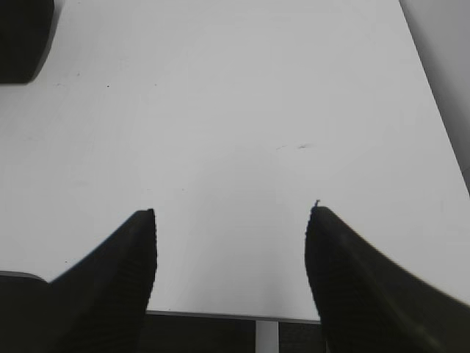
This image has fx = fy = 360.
How far away is the bag at (x=23, y=36) from the hand's fingertips?
38.9 centimetres.

